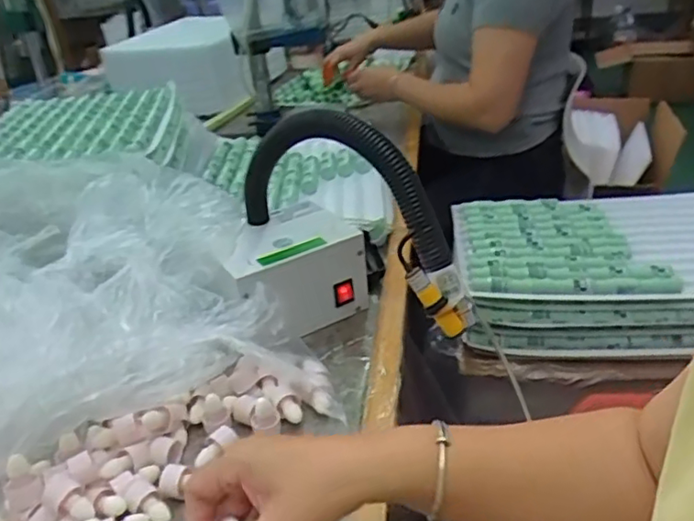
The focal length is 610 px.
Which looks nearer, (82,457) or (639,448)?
(639,448)

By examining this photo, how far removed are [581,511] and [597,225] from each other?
0.737 metres

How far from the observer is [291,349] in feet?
2.007

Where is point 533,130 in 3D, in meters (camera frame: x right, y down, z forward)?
(0.366, -0.255, 1.195)

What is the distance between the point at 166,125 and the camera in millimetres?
1024

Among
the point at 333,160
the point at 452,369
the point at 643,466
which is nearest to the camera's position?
the point at 643,466

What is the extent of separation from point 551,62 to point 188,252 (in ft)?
2.782

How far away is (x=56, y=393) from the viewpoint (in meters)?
0.477

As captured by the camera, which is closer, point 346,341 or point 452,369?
point 346,341

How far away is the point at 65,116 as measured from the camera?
1.045 m

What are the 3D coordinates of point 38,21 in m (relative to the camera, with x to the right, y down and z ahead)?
(-0.750, -0.580, 1.474)

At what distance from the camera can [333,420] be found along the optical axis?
1.851ft

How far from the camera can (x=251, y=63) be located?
1407 millimetres

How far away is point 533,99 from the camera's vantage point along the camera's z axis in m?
1.152

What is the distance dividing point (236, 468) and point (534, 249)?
714 mm

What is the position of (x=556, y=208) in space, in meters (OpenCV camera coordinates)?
(0.369, -0.091, 1.073)

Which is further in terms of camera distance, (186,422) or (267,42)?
(267,42)

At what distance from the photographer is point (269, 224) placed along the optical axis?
72.7 centimetres

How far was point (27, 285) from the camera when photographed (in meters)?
0.571

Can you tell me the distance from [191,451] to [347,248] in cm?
26.9

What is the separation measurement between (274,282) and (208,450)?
193 mm

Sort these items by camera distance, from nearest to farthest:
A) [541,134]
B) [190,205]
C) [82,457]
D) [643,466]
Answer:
[643,466] < [82,457] < [190,205] < [541,134]

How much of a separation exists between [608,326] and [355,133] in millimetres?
536
